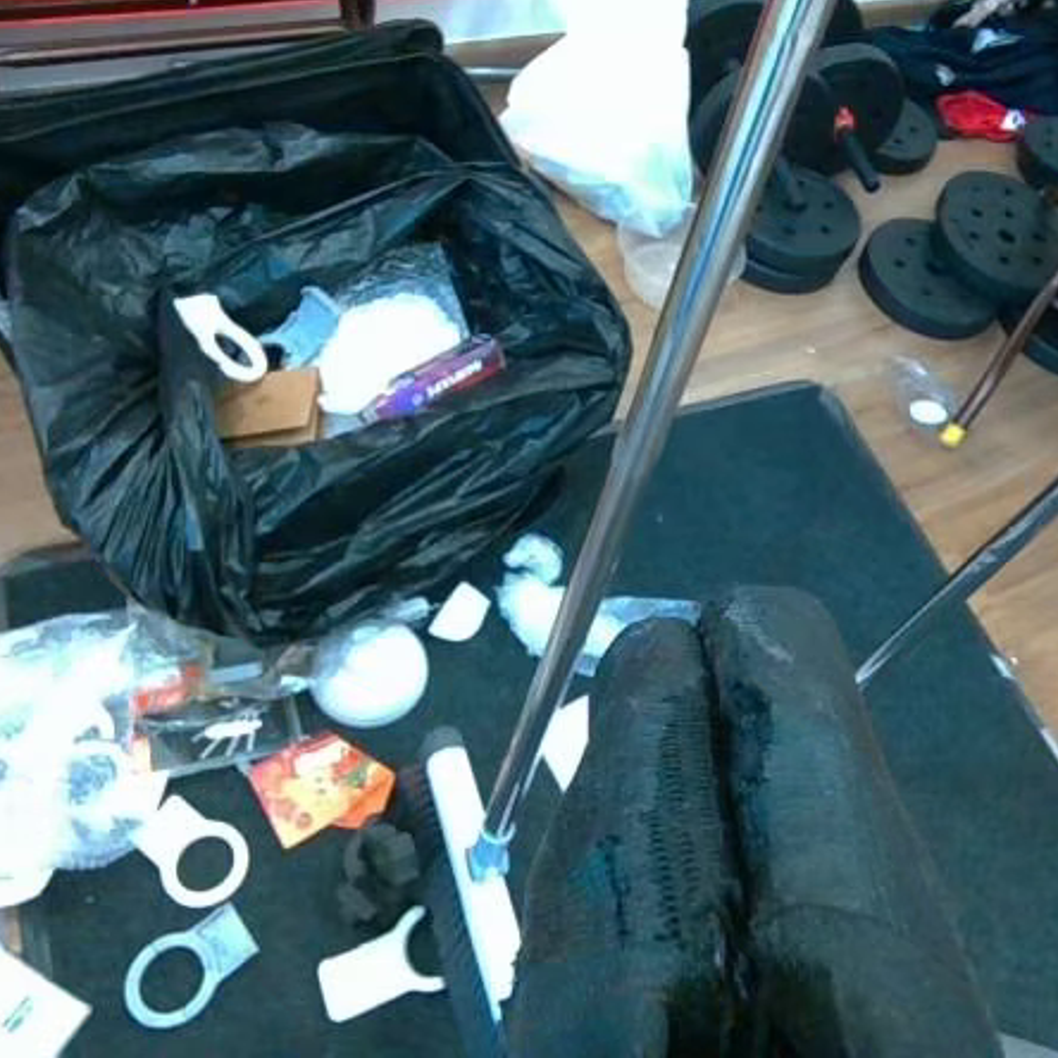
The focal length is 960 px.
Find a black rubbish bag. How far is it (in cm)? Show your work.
Location: (265, 544)
Endpoints: (33, 428), (560, 225)
Apparent size = √((560 - 33)² + (428 - 225)²) = 565 px
True size ≈ 43.5 cm
Depth = focal length × true size / apparent size = 960 × 43.5 / 565 = 73.9 cm
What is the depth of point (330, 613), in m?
0.745
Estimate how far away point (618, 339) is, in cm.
83.6
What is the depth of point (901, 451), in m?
1.125
